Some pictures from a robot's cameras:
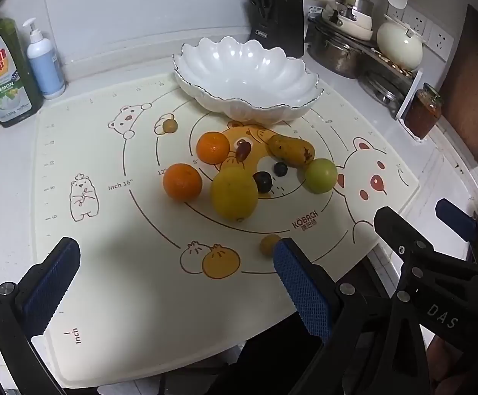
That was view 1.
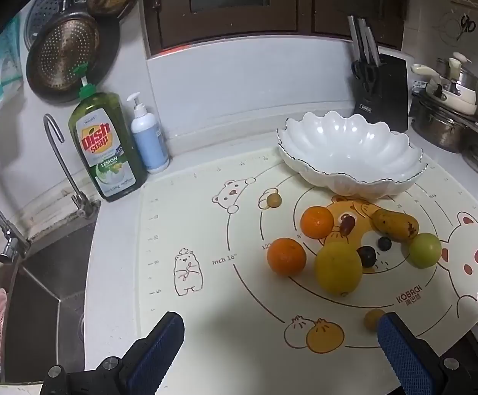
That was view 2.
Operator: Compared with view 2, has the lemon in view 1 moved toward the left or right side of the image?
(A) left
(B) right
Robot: A
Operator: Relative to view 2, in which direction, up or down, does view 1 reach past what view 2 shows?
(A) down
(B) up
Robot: A
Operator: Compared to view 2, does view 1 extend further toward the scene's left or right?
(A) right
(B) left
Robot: A
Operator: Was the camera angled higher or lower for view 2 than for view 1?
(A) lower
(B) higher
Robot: B
